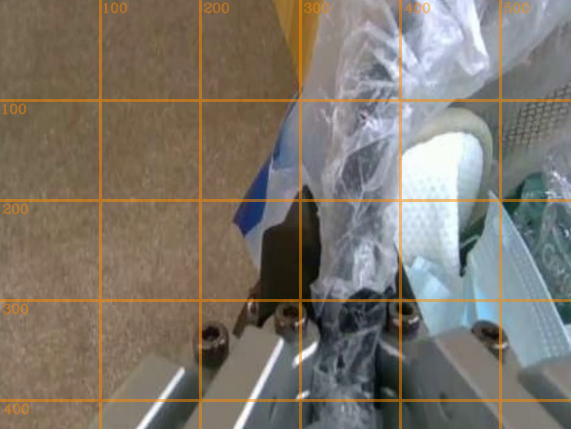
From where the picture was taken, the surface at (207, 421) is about 2.9 inches away.
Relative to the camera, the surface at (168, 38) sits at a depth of 22.4 inches.
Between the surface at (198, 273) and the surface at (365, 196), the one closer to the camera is the surface at (365, 196).
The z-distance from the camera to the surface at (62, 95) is 20.1 inches.
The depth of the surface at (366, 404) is 4.0 inches.
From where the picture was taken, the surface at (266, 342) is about 3.6 inches away.
